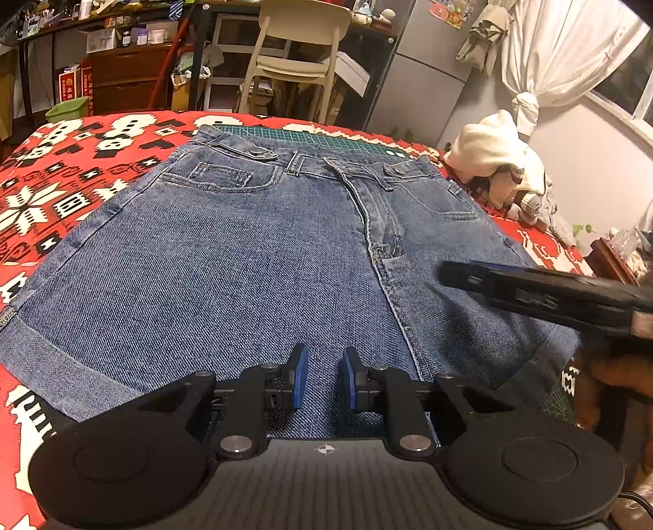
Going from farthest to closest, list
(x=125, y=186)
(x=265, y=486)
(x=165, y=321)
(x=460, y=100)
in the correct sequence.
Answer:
(x=460, y=100)
(x=125, y=186)
(x=165, y=321)
(x=265, y=486)

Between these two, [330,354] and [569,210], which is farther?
[569,210]

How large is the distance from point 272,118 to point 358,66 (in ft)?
4.217

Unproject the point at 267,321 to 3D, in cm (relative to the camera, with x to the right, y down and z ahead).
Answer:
(-3.5, 2.2, 17.8)

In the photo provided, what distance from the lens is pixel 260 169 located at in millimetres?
280

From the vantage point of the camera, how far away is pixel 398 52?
120.7 cm

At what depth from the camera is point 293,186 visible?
271 mm

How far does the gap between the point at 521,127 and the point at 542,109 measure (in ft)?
0.601

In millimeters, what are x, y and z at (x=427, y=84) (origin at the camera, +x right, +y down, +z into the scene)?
(571, -1127, 1368)

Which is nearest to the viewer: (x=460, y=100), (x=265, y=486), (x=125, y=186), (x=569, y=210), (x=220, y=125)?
(x=265, y=486)

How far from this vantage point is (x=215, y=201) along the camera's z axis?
232mm

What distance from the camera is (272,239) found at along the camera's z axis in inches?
8.66

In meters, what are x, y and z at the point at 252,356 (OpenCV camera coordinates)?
(-0.041, 0.040, 0.161)

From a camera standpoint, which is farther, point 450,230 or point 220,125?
point 220,125

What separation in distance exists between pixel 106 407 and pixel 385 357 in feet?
0.533

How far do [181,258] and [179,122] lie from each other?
0.285 metres

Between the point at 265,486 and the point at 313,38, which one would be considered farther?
the point at 313,38

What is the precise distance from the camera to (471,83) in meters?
1.400

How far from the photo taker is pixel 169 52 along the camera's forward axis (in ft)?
3.379

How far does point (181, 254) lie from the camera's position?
190 millimetres

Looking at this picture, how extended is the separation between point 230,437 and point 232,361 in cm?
9.8

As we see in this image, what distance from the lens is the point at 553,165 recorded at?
3.442 ft

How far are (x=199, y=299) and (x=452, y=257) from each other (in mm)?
221
